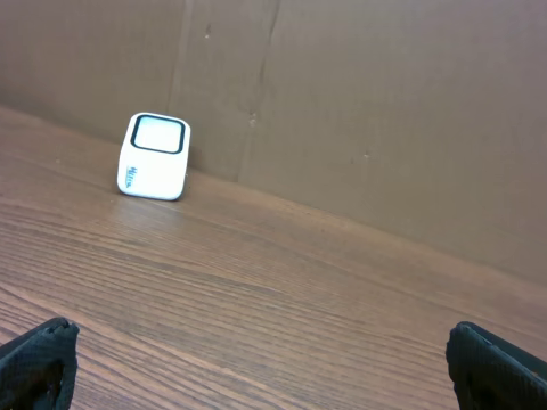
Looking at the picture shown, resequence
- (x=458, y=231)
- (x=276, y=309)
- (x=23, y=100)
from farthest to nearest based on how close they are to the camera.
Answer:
(x=23, y=100) > (x=458, y=231) > (x=276, y=309)

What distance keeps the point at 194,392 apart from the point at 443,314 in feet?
1.058

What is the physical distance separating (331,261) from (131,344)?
0.280 m

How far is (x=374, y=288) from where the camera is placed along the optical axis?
467 millimetres

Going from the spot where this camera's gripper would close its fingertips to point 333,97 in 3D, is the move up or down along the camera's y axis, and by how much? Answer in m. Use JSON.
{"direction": "up", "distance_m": 0.200}

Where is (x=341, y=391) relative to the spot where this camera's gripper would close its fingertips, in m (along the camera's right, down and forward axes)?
(0.059, 0.124, 0.220)

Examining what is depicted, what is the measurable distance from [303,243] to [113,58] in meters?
0.450

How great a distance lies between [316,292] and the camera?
428 mm

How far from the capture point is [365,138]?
1.909 feet

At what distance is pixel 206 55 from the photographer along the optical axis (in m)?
0.587

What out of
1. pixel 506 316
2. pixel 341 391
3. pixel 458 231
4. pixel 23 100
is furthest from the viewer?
pixel 23 100

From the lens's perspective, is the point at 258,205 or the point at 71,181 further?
the point at 258,205

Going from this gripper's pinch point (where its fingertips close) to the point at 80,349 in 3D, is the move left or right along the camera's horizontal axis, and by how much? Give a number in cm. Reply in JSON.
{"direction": "left", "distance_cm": 15.0}

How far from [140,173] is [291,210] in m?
0.241

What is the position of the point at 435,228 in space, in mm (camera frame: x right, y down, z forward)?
(269, 39, 612)

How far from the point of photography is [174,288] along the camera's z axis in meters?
0.374

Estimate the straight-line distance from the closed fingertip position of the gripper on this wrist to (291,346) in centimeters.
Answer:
26.9

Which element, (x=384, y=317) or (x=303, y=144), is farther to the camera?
(x=303, y=144)

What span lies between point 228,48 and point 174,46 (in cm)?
9.1

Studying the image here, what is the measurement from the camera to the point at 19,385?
73 mm

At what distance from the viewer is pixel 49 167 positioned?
0.527 m

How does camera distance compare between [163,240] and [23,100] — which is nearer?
[163,240]

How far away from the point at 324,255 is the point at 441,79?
30.4 cm

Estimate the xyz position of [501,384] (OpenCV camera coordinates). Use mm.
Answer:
(46, 36, 75)

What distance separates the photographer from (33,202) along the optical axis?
0.442 m

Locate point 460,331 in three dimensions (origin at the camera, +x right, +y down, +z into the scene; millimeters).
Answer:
(46, 31, 90)

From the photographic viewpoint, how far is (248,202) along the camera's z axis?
59.6cm
